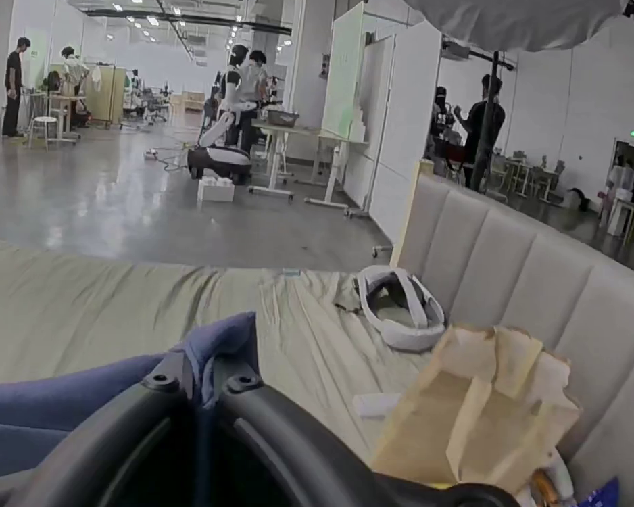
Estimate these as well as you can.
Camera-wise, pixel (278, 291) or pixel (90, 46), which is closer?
pixel (278, 291)

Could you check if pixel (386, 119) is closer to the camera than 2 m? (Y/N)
N

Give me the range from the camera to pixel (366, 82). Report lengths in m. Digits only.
3.97

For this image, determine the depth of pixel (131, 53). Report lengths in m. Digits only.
5.76

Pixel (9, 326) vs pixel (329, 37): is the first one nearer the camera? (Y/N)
Y

